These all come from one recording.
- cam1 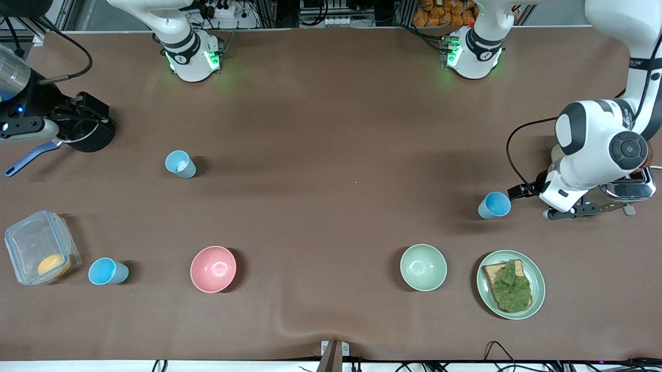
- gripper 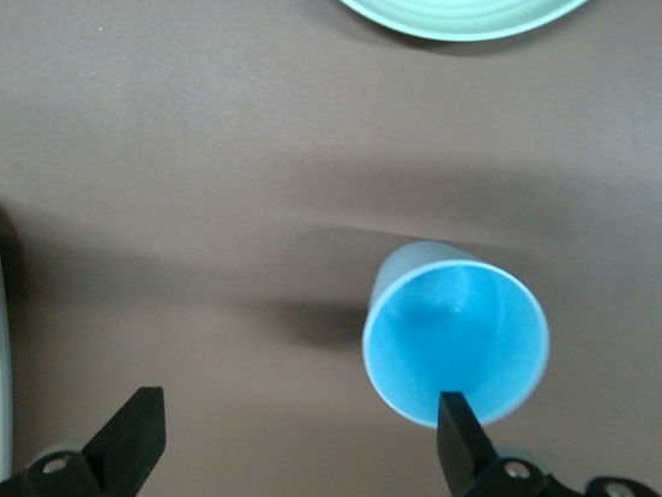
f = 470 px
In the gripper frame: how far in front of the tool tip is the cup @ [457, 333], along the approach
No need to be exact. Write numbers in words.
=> eleven centimetres
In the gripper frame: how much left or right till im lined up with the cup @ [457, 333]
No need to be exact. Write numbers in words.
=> eight centimetres right
